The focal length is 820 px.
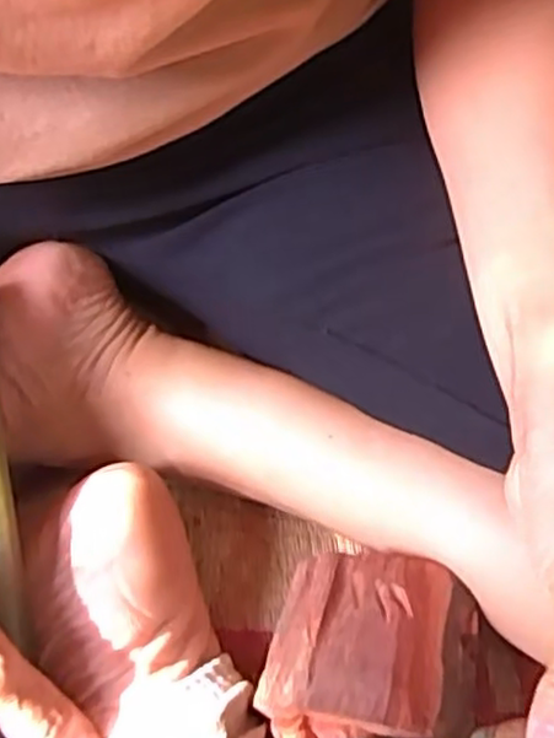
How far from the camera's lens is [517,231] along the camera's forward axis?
305 millimetres

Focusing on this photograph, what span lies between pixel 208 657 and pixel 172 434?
101mm

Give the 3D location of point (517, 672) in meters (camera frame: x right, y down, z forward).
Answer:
(0.114, 0.145, 0.389)

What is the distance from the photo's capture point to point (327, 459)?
35.9cm

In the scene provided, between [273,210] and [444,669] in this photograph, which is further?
[273,210]

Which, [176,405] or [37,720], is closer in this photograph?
[37,720]

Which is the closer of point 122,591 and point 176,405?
point 122,591

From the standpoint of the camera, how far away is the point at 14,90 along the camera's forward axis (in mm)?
298

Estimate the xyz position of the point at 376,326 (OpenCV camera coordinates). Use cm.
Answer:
(4.1, -1.7, 34.5)

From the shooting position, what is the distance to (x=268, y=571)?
0.403m

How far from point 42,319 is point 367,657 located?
204mm

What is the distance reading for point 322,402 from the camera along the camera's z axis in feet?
1.206

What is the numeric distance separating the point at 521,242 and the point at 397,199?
66 mm

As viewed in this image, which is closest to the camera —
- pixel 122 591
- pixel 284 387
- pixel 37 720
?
pixel 37 720

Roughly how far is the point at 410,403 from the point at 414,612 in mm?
84

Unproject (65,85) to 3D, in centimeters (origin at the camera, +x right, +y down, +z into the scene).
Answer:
(-7.7, -10.2, 30.2)

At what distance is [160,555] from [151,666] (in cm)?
4.5

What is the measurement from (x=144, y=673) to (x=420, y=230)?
8.42 inches

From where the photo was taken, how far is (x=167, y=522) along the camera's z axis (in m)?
0.352

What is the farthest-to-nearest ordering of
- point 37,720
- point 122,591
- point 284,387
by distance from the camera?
point 284,387, point 122,591, point 37,720

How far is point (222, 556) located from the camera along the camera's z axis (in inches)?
15.91

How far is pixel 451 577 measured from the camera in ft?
1.085

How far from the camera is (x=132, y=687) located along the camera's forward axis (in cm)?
32.4
